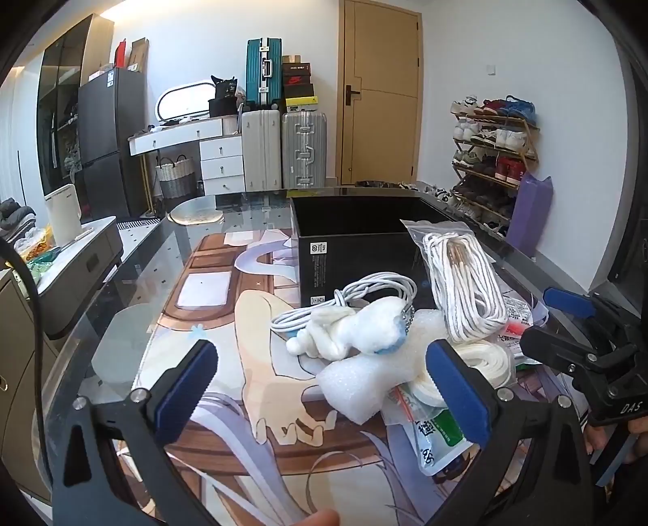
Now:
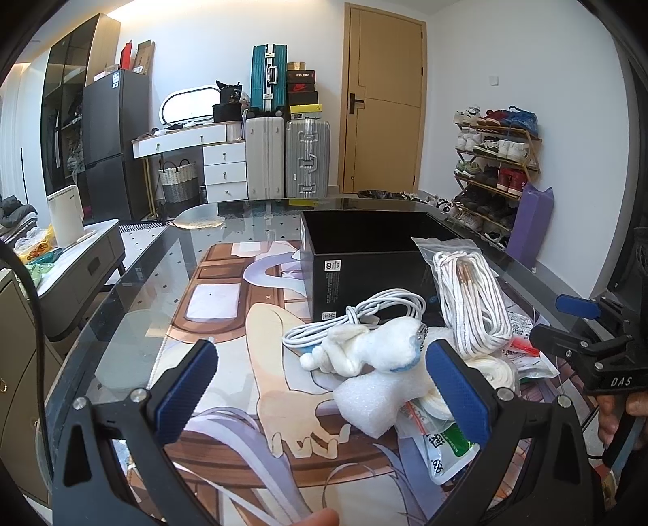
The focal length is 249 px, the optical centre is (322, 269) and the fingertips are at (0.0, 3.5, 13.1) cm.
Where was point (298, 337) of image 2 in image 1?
[285, 321]
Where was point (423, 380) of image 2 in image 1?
[410, 363]
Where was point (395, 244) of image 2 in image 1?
[383, 226]
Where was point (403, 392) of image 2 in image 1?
[389, 376]
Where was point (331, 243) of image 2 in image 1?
[317, 226]
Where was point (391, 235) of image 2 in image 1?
[380, 218]
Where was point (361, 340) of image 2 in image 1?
[345, 321]
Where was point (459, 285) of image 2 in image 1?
[450, 267]
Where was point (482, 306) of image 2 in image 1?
[475, 289]
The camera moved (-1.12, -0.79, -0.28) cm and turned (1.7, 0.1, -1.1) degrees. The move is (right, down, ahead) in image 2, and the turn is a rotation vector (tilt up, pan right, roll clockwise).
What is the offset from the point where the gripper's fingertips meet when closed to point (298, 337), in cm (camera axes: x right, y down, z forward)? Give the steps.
In image 1: (285, 321)
Lens distortion: small
Without the rotation = (285, 321) rotated by (-1.7, -0.1, 1.1) degrees = (283, 328)
Shift in x = 283 − 298 = -15 px
Pixels from centre = 283 − 322 = -39 px
Depth = (focal length × move right − pixels from centre × move ahead) ÷ shift = (249 × (-1.12) − (-39) × (-0.28)) ÷ (-15) = (-278.88 − 10.92) ÷ (-15) = -289.8 ÷ (-15) = 19.3 cm
Right of the camera ≈ -2.0 cm
Down from the camera ≈ 5.5 cm
From the fingertips = (right, down, depth) − fingertips = (-2.0, 5.5, 19.3) − (0.0, 3.5, 13.1) = (-2.0, 2.0, 6.2) cm
Between the fingers? no
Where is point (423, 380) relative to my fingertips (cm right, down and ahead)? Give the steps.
In image 1: (410, 363)
Lens distortion: too large to triangulate
Depth by eye ≈ 13.1 cm
Right of the camera ≈ 6.1 cm
Down from the camera ≈ 6.7 cm
From the fingertips = (right, down, depth) − fingertips = (6.1, 6.7, 13.1) − (0.0, 3.5, 13.1) = (6.1, 3.2, 0.0) cm
Between the fingers? no
